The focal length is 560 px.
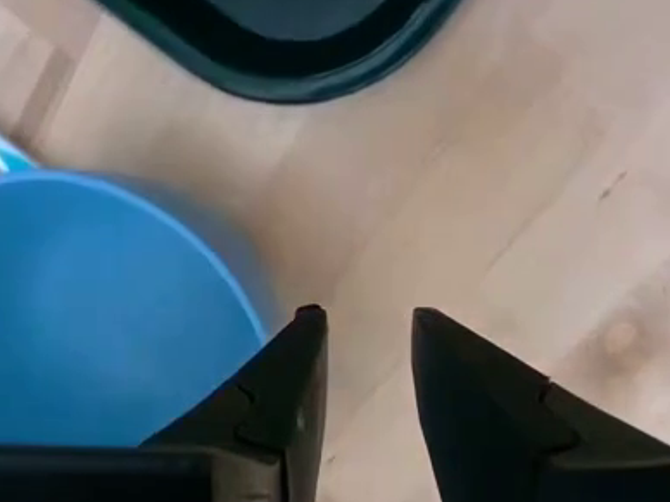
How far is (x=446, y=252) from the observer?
0.767ft

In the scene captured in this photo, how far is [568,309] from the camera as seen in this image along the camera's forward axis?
0.768ft

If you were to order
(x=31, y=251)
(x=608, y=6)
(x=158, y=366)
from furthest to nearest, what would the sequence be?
(x=158, y=366)
(x=31, y=251)
(x=608, y=6)

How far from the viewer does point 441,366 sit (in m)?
0.084

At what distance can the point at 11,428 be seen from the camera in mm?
220

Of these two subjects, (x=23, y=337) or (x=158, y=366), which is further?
(x=158, y=366)

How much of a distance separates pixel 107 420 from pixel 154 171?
11.4 centimetres

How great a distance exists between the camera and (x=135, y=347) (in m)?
0.251

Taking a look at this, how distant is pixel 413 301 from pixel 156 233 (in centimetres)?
11.3

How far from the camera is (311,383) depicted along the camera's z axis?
79mm

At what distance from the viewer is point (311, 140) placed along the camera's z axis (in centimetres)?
22.7

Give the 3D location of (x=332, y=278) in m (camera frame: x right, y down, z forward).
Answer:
(-0.002, 0.012, 0.244)

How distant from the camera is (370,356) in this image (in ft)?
0.826

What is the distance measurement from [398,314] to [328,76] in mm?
105

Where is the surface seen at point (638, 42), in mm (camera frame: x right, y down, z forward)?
(107, -74, 202)

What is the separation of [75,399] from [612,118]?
0.815ft

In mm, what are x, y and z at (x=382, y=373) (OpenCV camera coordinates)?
(21, 55, 254)

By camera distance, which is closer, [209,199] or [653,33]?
[653,33]

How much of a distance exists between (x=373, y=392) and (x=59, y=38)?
20.7 cm

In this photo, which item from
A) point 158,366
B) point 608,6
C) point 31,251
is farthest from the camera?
point 158,366

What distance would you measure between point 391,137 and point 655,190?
10.1 cm

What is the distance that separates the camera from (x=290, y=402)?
68 millimetres

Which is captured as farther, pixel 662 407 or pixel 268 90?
pixel 662 407
